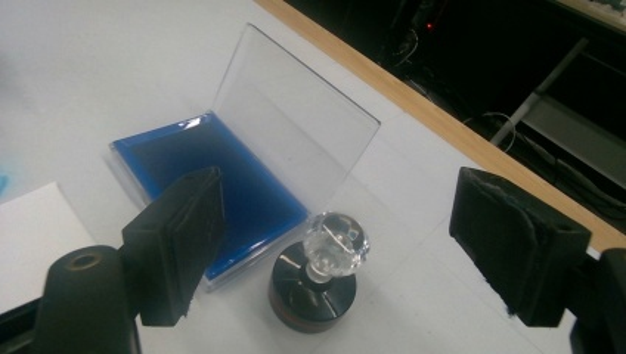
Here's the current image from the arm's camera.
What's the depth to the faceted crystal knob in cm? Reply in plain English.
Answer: The faceted crystal knob lies at roughly 15.7 cm from the camera.
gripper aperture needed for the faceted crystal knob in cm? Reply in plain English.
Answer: To grasp the faceted crystal knob, the gripper must open about 3.3 cm.
